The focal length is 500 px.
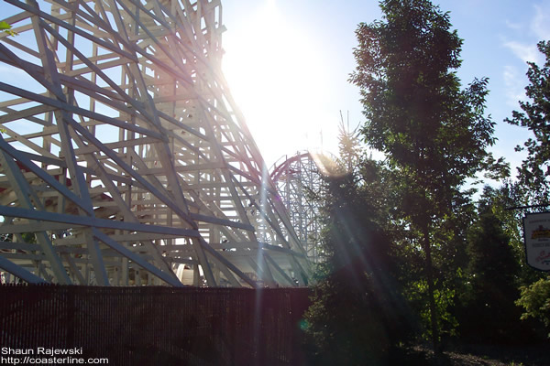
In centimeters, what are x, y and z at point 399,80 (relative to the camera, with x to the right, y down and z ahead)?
(289, -240, 1170)

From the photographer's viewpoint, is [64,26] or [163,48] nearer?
[64,26]

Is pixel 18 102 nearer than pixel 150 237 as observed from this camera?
No

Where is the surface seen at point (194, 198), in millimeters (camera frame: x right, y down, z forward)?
(-2171, 409, 13594)

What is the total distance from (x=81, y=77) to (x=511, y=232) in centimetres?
2199

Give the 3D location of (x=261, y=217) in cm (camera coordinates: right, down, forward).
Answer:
(-41, 106, 1552)

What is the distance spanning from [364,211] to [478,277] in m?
9.49

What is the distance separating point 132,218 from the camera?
9594 millimetres

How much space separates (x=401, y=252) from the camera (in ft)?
34.1

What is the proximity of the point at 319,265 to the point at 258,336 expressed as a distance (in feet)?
6.23

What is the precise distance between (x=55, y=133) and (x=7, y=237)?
27.6 metres

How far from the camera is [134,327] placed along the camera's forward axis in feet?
21.2

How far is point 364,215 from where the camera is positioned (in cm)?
984

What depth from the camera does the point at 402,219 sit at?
11.7m

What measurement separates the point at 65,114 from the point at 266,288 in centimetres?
483

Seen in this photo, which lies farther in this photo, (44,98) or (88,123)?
(88,123)

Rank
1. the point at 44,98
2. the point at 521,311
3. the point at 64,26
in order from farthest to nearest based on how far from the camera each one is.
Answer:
the point at 521,311
the point at 64,26
the point at 44,98

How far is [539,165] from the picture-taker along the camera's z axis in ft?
57.7

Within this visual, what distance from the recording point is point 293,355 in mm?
10094

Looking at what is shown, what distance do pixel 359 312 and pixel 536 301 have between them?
13.2ft

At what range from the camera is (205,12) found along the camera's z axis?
57.9 ft

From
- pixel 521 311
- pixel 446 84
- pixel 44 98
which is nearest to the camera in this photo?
pixel 44 98

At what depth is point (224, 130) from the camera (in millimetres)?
15578
